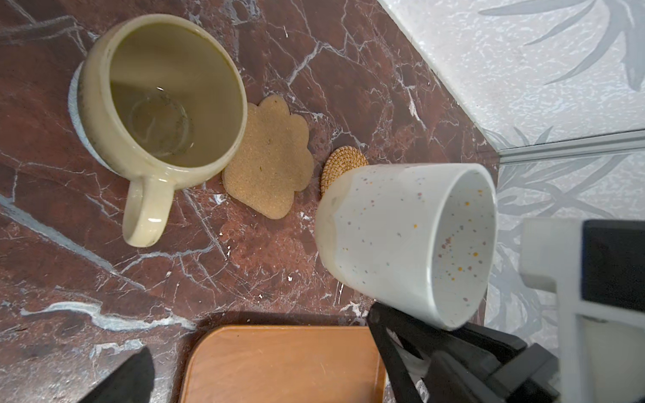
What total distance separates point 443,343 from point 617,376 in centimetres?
6.3

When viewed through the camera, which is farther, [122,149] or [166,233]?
[166,233]

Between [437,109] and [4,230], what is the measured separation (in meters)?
0.64

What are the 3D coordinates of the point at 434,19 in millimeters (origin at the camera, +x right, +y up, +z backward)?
(192, 298, -537)

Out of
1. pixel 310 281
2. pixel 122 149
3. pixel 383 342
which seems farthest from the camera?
pixel 310 281

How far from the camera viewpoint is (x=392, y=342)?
7.77 inches

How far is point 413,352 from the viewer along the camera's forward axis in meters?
0.20

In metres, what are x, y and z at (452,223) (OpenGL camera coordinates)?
(0.093, -0.015, -0.222)

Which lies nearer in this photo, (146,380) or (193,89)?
(146,380)

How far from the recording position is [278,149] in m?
0.32

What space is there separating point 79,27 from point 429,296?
0.29 metres

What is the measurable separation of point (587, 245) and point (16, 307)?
0.32 meters

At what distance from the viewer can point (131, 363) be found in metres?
0.08

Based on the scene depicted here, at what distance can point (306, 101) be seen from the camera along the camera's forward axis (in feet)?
1.18

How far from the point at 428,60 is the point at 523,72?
201mm

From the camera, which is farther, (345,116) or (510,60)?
(510,60)

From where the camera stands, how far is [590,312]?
0.409 feet

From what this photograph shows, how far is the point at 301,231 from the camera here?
350 millimetres

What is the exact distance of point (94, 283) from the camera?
0.20 meters

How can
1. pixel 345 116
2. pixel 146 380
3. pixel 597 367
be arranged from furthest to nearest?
pixel 345 116 → pixel 597 367 → pixel 146 380

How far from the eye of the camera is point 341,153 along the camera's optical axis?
396 millimetres

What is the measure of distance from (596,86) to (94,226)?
84.9cm

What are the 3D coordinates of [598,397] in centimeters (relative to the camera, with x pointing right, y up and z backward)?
(10.6, -7.2, -12.5)
